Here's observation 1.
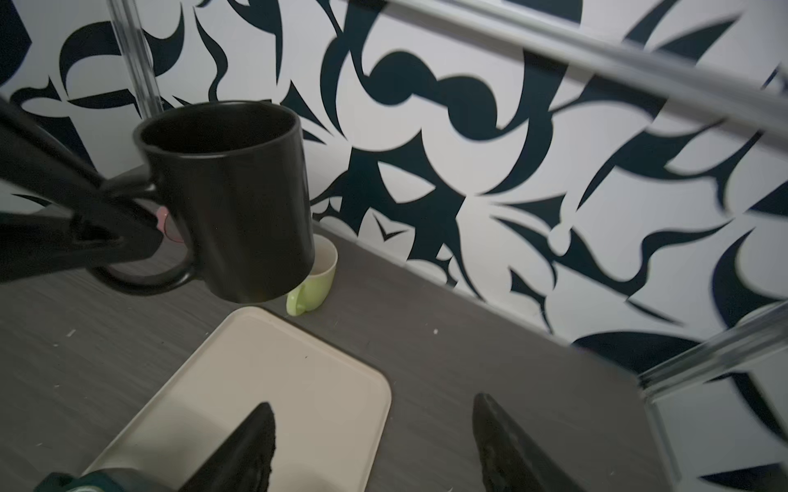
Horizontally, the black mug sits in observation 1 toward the left.
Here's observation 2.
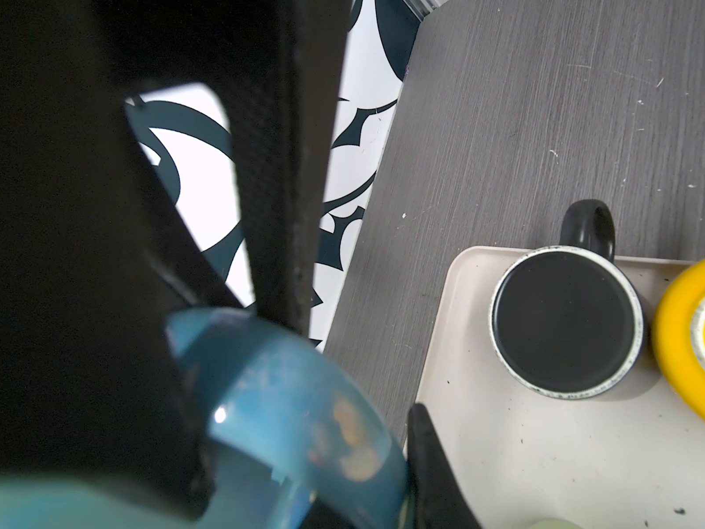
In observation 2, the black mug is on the right.
